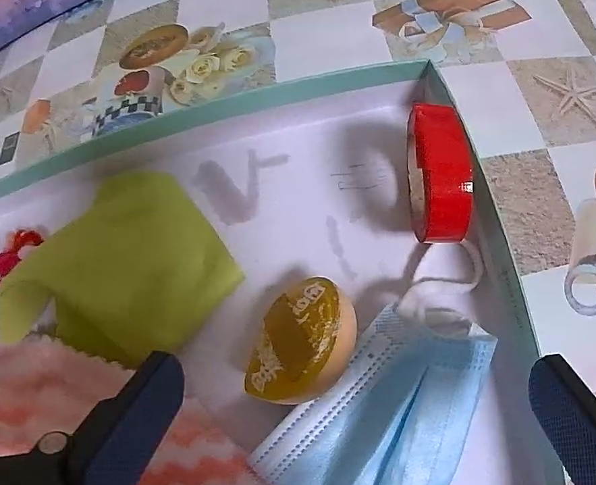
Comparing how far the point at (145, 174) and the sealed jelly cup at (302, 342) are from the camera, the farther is the point at (145, 174).
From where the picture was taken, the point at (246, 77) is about 22.7 centimeters away.
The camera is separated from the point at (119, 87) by 24.7 centimeters.
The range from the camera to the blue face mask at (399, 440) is 12.9 centimeters.
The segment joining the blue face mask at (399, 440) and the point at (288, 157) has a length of 13.8 centimeters.
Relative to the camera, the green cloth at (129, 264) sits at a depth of 17.7 centimeters.
